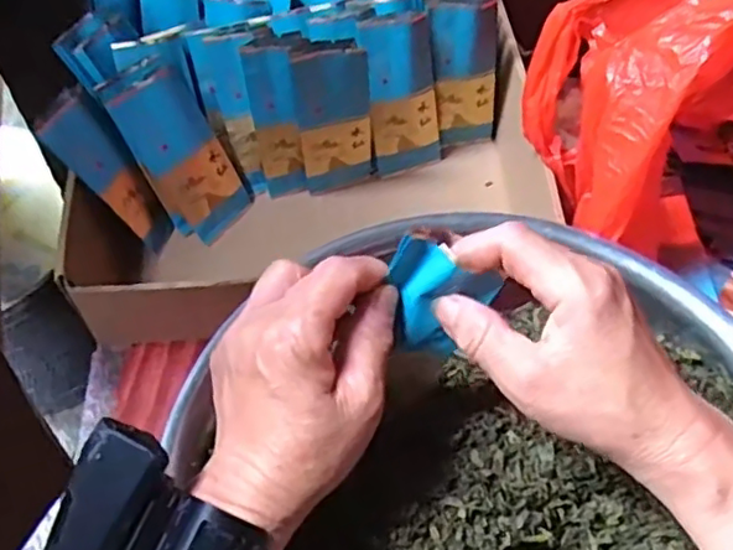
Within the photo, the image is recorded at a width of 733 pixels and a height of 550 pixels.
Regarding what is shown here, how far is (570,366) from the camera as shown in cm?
29.1

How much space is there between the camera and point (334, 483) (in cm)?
31.0

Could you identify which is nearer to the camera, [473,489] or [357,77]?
[473,489]

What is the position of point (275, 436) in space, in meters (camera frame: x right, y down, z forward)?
(-0.038, 0.068, 0.301)

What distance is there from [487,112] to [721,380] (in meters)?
0.29

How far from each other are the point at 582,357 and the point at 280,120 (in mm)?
330

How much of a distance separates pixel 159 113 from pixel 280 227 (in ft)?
0.43

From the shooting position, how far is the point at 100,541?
0.29 meters

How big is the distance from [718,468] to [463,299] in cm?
12.5

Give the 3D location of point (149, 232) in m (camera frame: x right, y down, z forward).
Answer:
(-0.166, -0.033, 0.545)

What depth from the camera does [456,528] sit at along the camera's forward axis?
36.2 centimetres

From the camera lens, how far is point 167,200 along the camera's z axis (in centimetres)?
53.8

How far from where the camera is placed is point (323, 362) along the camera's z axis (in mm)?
303

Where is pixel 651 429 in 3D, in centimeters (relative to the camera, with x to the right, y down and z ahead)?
(11.6, 6.3, 29.0)

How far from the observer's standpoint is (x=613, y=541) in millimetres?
383

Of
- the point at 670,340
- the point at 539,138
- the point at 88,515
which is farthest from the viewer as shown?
the point at 539,138

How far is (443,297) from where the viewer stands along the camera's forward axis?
33.3 cm

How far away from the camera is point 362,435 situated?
1.012 ft

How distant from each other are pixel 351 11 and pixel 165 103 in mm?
158

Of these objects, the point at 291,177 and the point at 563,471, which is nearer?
the point at 563,471

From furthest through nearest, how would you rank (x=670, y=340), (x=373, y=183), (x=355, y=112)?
(x=373, y=183) > (x=355, y=112) > (x=670, y=340)

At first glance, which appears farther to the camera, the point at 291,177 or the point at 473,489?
the point at 291,177

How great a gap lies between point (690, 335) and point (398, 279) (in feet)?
0.65
